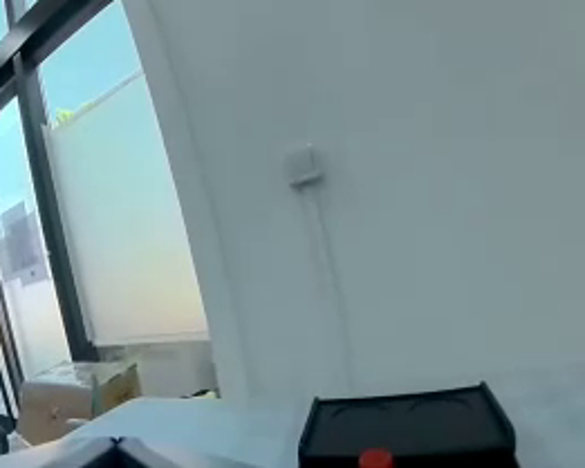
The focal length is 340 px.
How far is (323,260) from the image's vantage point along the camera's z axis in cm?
92.4

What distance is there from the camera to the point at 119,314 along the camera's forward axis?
145.1 cm

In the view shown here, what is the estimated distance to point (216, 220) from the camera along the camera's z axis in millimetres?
976

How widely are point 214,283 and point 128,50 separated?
1.214 m

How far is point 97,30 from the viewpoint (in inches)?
56.39

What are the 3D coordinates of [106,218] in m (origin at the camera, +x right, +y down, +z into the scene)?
(-0.852, -0.094, 1.438)

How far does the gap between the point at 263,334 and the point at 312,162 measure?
480 mm

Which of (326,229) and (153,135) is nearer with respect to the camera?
(326,229)

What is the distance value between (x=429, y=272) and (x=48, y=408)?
134.8 cm

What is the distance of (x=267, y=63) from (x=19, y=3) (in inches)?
74.82

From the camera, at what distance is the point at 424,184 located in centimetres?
87.2

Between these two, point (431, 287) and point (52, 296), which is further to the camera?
point (52, 296)

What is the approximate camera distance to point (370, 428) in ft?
1.368

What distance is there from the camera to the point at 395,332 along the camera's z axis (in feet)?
2.927

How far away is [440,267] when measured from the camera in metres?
0.869

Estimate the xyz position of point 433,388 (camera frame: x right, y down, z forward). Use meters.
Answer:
(0.379, 0.367, 0.871)

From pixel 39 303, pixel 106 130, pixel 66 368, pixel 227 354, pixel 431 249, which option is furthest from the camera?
pixel 39 303

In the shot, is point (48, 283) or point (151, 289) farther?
point (48, 283)

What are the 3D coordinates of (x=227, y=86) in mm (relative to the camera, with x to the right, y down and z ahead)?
(-159, -425, 956)

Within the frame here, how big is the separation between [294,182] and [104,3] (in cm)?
145.8

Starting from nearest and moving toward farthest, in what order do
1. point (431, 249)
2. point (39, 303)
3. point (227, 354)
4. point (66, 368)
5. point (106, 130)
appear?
1. point (431, 249)
2. point (227, 354)
3. point (66, 368)
4. point (106, 130)
5. point (39, 303)

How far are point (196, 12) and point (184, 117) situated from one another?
0.346 metres

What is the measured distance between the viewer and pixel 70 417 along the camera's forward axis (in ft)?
2.997
